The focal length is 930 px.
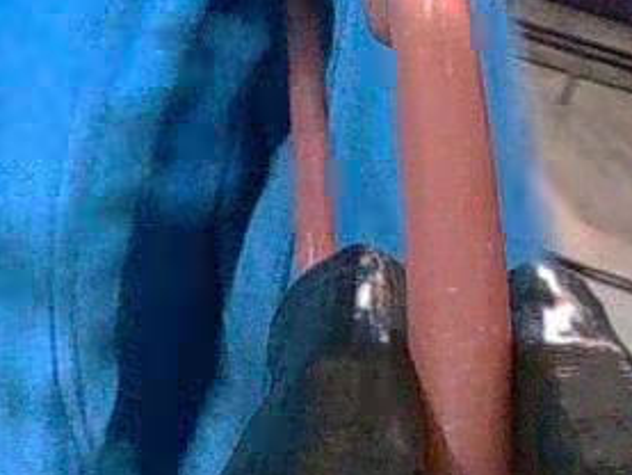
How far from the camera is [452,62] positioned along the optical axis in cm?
8.3

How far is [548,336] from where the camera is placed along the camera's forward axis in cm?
7.3

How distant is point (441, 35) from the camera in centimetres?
8.3

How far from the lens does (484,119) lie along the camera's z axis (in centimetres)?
8.3

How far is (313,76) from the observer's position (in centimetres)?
14.0

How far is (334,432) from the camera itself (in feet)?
0.208

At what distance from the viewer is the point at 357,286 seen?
78 millimetres

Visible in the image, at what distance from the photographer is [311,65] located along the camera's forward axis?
0.140m

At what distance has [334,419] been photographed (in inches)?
2.54
